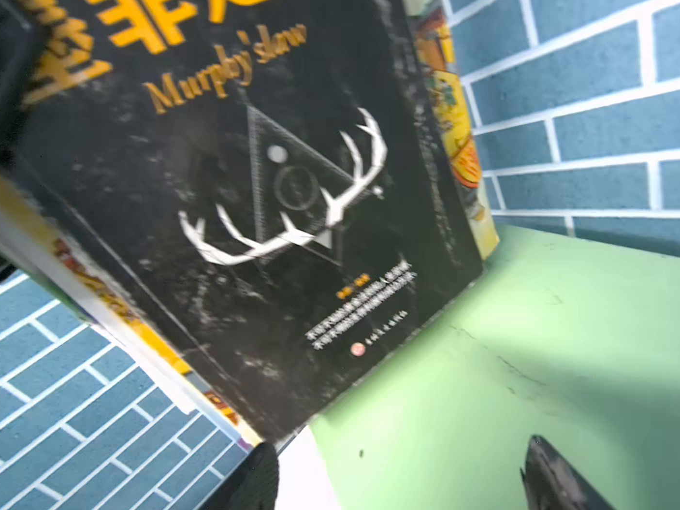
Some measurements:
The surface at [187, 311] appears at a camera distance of 15.8 cm.
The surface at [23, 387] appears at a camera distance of 47.8 cm.
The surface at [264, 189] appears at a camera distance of 15.6 cm.
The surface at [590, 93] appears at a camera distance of 20.2 cm.
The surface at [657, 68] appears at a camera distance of 16.9 cm.
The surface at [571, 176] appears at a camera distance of 24.2 cm.
